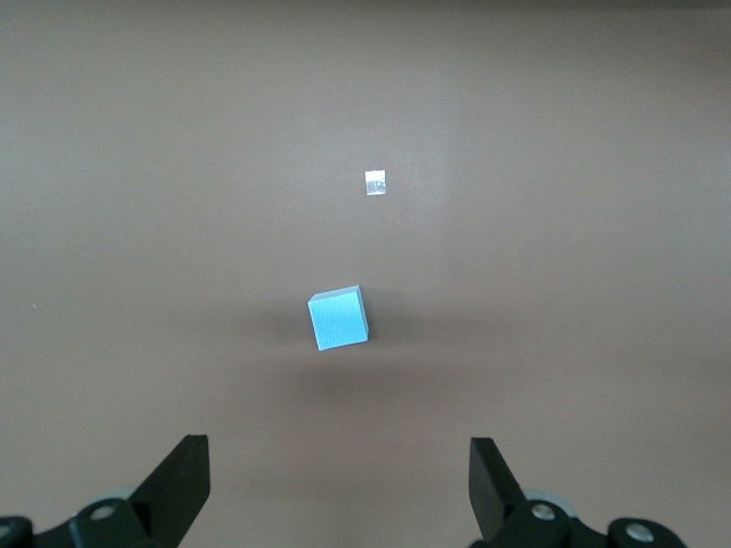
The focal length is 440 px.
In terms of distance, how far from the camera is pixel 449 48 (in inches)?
20.86

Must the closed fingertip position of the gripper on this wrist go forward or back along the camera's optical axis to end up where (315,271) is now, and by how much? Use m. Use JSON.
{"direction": "forward", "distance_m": 0.408}

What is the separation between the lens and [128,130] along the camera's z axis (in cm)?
54.6

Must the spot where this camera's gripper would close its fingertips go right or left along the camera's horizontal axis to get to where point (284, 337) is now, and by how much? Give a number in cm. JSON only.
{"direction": "left", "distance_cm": 10.1}

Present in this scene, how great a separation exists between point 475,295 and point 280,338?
26.2cm

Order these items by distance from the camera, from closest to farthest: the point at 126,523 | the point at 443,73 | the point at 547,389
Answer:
the point at 126,523 < the point at 443,73 < the point at 547,389

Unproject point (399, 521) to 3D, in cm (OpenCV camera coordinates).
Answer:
(4.3, 34.5, 62.5)

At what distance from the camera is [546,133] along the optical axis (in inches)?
21.43

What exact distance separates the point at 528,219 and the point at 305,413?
15.33 inches

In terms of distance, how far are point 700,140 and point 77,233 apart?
2.613ft

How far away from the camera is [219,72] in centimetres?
53.5

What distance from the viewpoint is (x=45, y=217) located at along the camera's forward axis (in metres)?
0.562

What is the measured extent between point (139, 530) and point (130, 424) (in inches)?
23.43

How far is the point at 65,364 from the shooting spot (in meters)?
0.592

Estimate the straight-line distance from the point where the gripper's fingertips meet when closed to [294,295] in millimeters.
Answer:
424

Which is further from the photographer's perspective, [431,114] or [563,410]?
[563,410]

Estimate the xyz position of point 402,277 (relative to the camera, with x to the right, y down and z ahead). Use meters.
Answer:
(0.043, -0.001, 0.573)

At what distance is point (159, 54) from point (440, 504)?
694 millimetres

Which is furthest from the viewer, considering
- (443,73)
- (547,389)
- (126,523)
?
(547,389)

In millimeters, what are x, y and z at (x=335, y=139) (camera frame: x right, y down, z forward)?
(-42, -172, 547)

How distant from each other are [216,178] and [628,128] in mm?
517

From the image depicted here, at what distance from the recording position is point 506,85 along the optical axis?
0.536 meters

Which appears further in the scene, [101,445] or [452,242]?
[101,445]

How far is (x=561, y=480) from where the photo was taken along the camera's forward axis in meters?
0.614

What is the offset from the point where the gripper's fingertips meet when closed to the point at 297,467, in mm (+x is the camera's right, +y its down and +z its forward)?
(-89, 200, 449)

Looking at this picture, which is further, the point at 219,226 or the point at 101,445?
the point at 101,445

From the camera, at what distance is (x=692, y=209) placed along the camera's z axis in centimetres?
55.8
